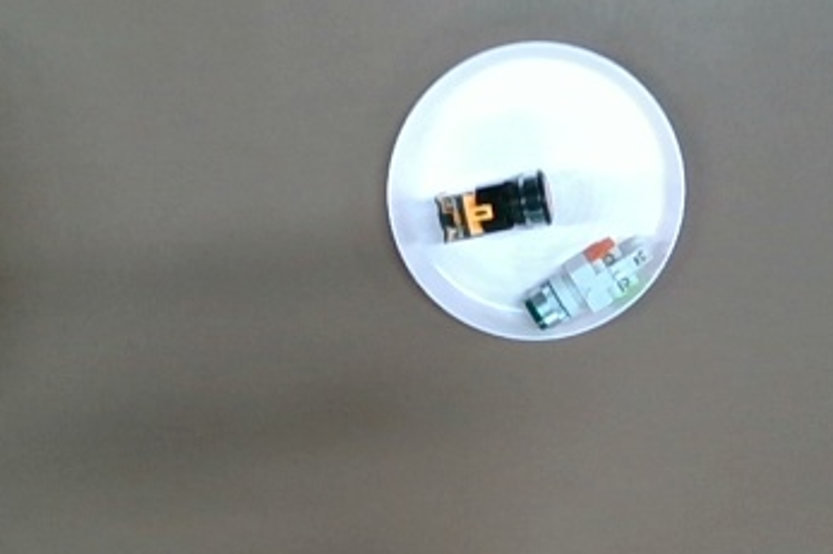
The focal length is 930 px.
- How wide is the small white plate at (x=526, y=106), so I know how far to open the claw (cm)? Format: JSON
- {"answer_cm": 18.4}
